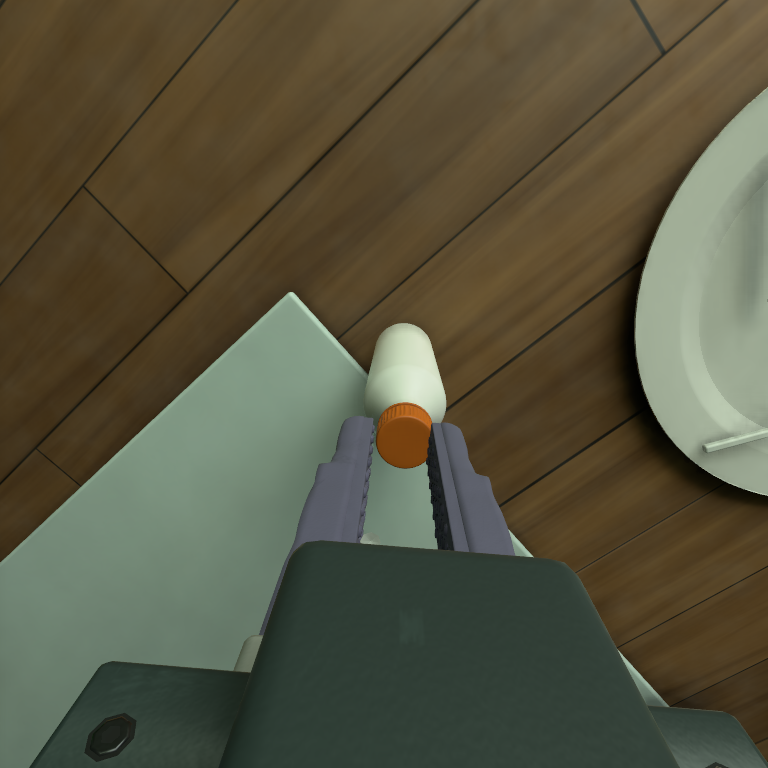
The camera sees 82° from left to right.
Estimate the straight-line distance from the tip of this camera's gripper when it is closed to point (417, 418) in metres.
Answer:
0.037

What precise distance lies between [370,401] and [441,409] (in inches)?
1.57

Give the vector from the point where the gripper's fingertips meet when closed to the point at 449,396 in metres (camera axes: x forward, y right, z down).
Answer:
(0.222, 0.051, -0.010)

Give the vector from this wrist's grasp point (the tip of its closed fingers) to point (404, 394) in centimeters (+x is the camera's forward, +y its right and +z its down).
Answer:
(6.6, 0.5, -1.6)

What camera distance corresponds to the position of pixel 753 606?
0.448 meters

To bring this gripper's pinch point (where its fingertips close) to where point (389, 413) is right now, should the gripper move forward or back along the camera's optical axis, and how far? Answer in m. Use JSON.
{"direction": "forward", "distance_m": 0.044}

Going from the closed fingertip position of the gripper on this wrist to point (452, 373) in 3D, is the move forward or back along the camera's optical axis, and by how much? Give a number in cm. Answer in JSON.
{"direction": "forward", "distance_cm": 21.5}

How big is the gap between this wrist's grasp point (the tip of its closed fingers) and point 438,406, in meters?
0.081

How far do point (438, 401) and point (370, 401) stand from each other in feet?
0.123

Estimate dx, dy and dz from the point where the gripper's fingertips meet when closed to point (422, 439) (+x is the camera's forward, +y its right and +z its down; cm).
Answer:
(3.9, 1.2, 0.5)

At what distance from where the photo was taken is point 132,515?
42.6 cm

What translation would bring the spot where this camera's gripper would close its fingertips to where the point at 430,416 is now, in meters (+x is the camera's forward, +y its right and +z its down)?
(0.071, 0.019, -0.004)

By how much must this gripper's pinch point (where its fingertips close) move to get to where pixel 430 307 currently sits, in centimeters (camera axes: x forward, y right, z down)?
(19.8, 3.2, -8.4)

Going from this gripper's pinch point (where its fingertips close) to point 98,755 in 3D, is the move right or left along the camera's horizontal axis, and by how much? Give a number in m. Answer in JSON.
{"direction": "left", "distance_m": 0.036}

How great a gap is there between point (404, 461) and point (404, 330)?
14.9 centimetres

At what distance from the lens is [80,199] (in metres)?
0.349

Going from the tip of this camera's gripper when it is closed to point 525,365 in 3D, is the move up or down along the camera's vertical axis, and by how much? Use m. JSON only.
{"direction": "up", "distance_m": 0.037}

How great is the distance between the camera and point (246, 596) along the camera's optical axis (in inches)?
17.80

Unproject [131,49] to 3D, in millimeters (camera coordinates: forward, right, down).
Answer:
(316, -180, -239)

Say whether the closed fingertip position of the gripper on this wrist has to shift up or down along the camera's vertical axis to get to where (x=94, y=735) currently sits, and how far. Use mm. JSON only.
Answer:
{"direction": "down", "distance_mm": 17}
